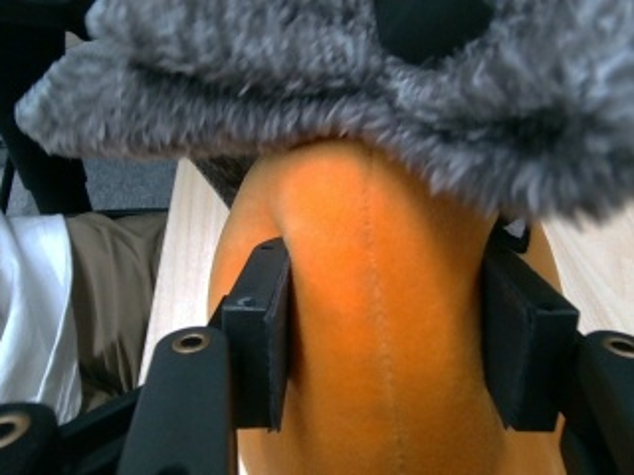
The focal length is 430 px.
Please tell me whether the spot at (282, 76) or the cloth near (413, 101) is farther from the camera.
The spot at (282, 76).

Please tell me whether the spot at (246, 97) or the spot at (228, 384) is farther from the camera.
The spot at (246, 97).

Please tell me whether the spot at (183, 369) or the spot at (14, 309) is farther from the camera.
The spot at (14, 309).

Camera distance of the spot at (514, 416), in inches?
Roughly 3 inches.

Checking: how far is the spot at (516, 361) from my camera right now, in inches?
Roughly 3 inches.

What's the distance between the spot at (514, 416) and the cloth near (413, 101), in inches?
Roughly 2 inches.

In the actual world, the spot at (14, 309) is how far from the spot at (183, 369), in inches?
Roughly 10 inches.

